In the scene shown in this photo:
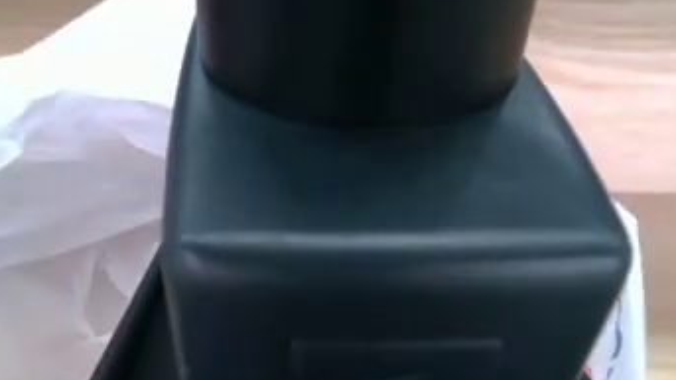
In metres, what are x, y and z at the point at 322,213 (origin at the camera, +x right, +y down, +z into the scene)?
(-0.001, 0.002, 0.051)

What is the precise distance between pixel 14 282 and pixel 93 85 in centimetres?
14.9

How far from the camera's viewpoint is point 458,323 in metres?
0.052

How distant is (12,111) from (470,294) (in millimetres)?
189

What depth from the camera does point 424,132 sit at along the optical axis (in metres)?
0.061

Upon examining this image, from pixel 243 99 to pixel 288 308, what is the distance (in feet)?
0.074

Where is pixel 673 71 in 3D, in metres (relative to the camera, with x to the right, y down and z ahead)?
(0.179, -0.063, 0.373)

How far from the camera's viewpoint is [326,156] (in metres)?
0.057

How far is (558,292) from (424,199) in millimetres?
13

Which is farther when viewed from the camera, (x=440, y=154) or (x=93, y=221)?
(x=93, y=221)

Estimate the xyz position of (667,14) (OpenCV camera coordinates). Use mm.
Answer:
(167, -89, 358)

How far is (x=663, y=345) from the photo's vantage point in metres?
0.293

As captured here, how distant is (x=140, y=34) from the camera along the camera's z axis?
18.9 centimetres

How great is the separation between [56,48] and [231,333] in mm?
168

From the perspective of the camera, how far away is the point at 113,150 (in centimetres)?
23.2

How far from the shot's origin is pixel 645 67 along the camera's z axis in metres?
0.373

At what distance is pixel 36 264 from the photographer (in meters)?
0.295

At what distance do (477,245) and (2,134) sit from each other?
0.204 meters

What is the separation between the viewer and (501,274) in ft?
0.167

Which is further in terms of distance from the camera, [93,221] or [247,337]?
[93,221]

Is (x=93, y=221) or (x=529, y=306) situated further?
(x=93, y=221)
